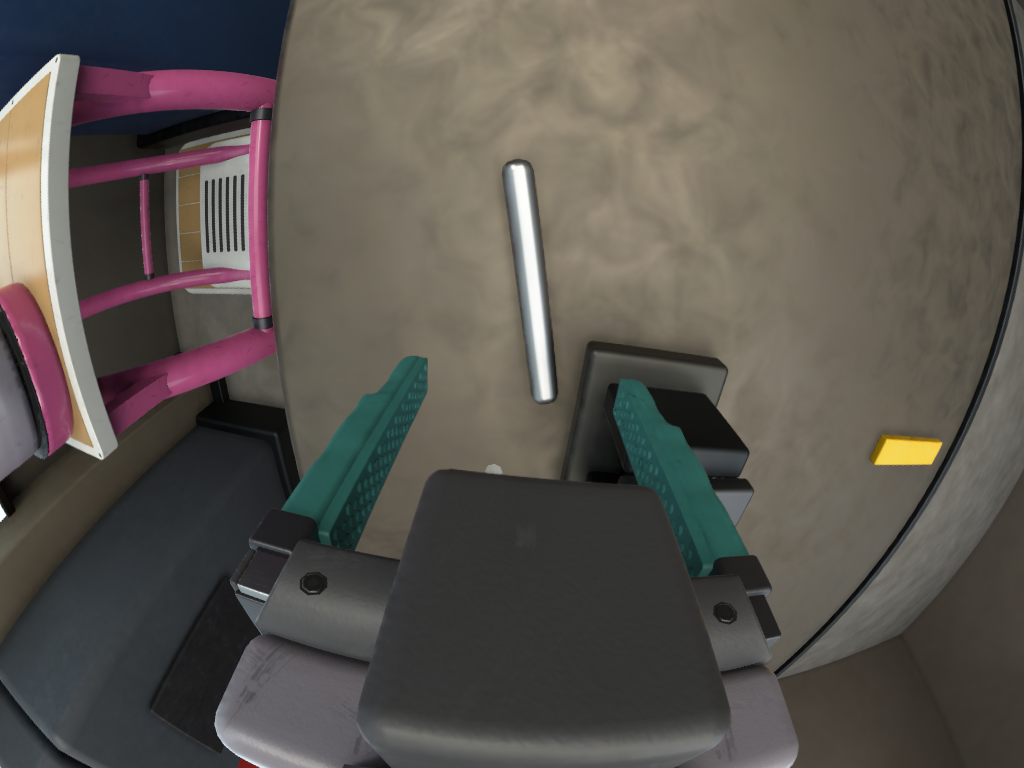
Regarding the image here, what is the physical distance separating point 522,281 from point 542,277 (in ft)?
0.055

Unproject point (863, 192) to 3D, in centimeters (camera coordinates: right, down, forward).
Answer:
(37.4, -20.4, 27.4)

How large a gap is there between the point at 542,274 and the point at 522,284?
18mm

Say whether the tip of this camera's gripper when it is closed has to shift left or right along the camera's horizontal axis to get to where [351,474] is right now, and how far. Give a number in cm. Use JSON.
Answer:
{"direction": "left", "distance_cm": 4.5}

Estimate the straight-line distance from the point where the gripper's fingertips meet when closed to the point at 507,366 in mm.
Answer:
211

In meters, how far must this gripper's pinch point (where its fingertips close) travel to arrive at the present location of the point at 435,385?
0.235

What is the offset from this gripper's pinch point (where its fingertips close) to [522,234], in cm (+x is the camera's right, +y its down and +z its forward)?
(0.4, -11.9, 13.2)

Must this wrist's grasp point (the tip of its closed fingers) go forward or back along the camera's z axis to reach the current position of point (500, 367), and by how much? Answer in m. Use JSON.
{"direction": "forward", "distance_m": 0.211}

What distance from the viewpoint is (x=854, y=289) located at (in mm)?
321

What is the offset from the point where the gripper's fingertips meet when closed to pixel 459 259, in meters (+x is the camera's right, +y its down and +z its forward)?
(-0.050, -0.109, 0.168)

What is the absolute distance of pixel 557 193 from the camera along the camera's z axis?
0.309 metres

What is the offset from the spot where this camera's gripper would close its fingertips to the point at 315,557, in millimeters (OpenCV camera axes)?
(-37, 28, -112)

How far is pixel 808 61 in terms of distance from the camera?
0.223 meters

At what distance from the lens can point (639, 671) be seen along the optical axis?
26mm

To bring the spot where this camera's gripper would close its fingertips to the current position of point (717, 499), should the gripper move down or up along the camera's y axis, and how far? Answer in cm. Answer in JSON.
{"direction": "down", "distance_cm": 3.1}

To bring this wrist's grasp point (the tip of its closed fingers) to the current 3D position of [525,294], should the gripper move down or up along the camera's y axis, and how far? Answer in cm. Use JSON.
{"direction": "up", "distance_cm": 7.4}

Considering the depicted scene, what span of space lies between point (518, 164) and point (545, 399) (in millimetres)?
204

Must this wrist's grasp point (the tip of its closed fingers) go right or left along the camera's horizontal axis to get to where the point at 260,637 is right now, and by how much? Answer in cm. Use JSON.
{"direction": "left", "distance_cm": 4.0}

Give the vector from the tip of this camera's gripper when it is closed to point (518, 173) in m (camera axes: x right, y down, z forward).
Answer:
(0.000, -0.163, 0.111)

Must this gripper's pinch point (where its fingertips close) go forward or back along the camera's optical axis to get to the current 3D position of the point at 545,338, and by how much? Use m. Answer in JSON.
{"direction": "forward", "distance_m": 0.171}
